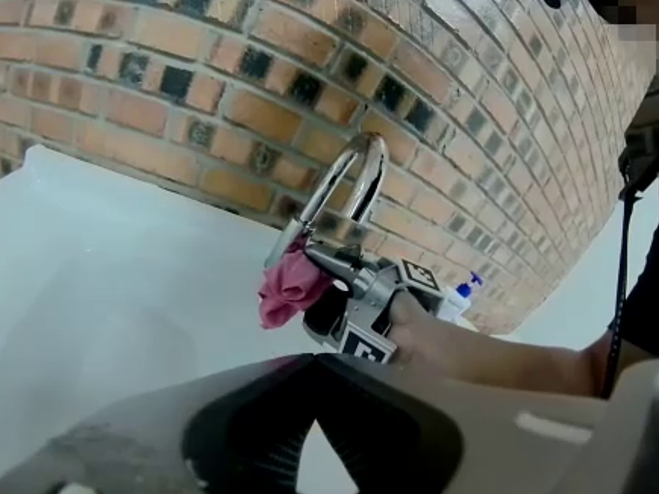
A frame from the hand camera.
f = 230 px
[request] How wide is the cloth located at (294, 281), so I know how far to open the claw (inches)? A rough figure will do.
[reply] 4 inches.
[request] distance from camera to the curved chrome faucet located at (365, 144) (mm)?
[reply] 215 millimeters.
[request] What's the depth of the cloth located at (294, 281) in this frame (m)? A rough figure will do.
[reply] 0.28 meters.
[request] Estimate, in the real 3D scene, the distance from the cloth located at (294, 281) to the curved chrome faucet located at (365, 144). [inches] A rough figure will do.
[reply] 7 inches.
